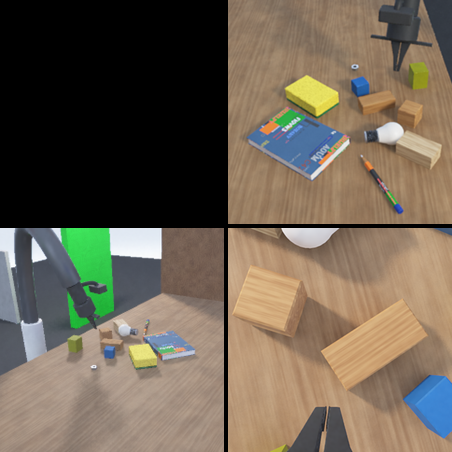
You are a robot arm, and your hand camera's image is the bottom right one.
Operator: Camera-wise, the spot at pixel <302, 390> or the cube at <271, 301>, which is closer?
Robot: The cube at <271, 301> sits closer.
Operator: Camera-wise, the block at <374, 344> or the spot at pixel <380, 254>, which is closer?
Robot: The block at <374, 344> sits closer.
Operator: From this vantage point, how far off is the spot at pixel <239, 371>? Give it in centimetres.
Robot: 19.7 centimetres.
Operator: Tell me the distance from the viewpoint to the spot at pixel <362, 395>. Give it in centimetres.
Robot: I'd estimate 19.9 centimetres.
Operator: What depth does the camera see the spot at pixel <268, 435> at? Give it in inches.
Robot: I'd say 7.6 inches.
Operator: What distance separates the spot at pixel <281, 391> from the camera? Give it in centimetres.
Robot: It's about 19.7 centimetres away.
